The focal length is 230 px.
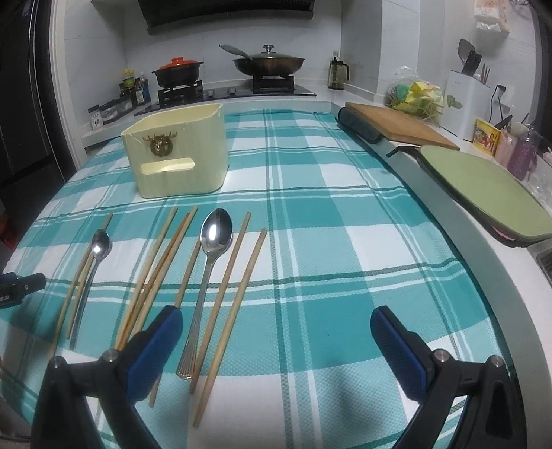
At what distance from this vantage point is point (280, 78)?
86.6 centimetres

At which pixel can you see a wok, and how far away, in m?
(268, 63), 0.765 m

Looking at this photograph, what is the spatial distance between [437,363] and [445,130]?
89.9 centimetres

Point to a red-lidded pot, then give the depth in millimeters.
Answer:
[177,70], 768 millimeters

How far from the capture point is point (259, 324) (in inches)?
7.64

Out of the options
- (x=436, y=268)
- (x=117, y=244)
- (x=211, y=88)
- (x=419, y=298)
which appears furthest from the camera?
(x=211, y=88)

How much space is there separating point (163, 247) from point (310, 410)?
24.7 centimetres

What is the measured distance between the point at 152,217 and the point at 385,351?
337 millimetres

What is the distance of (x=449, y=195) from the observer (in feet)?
0.832

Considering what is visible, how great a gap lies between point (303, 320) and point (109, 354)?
0.169m

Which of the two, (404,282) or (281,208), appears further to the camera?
(281,208)

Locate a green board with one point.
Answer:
(484,190)

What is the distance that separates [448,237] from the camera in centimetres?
26.7

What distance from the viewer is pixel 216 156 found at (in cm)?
34.1

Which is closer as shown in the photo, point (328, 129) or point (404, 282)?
point (404, 282)

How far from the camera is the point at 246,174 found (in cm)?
39.9

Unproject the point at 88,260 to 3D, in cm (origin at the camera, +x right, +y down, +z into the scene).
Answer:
(-26.9, 4.6, 24.3)

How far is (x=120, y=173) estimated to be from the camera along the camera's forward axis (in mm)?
446

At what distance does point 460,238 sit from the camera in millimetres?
234

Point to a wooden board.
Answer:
(394, 124)

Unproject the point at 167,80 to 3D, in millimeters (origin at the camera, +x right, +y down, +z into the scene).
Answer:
(-487, -658, 800)
